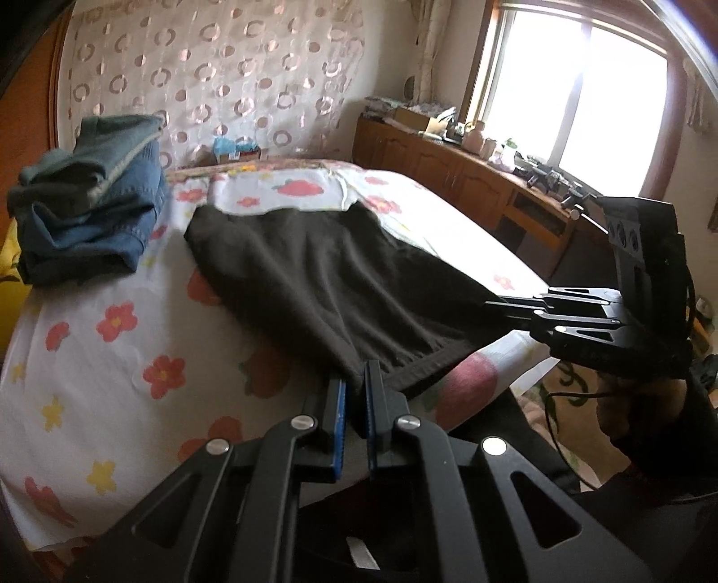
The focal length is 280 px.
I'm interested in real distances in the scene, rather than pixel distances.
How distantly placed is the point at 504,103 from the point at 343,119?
4.147 ft

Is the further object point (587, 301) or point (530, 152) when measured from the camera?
point (530, 152)

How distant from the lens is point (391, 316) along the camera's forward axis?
0.197 metres

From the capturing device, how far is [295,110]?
1.665 meters

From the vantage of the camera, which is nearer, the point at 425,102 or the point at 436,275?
the point at 436,275

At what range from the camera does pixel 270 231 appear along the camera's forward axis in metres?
0.254

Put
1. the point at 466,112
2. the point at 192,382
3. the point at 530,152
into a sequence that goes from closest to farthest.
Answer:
the point at 192,382 → the point at 530,152 → the point at 466,112

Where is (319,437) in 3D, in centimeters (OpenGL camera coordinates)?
(-1.1, -4.1, -7.3)

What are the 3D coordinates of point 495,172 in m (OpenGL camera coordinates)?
(0.708, 0.646, -1.184)

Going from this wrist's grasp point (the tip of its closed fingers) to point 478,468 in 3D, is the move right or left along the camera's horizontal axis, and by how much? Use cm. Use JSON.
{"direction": "right", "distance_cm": 3.3}

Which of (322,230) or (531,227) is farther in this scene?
(531,227)

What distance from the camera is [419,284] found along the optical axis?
0.735ft

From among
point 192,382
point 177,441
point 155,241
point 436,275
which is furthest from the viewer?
point 155,241

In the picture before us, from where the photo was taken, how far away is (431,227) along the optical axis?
389 mm

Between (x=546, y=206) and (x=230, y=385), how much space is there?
1368 millimetres

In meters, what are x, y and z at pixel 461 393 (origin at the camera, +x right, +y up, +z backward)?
(0.078, -0.071, -0.186)

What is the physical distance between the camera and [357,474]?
136 millimetres

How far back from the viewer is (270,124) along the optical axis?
1.669 meters

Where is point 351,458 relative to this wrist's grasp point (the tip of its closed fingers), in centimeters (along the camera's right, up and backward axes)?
(-0.3, -5.8, -1.1)

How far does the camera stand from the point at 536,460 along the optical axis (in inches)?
7.77

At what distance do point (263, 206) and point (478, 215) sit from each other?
1.324 meters

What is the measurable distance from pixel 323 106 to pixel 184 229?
200.6 centimetres

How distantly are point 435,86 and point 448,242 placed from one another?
2.103 meters

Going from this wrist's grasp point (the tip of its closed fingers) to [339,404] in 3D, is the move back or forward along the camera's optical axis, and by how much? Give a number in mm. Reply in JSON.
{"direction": "back", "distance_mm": 44}

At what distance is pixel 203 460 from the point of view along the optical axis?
5.6 cm

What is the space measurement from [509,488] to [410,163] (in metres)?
1.902

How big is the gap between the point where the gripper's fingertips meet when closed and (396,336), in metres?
0.063
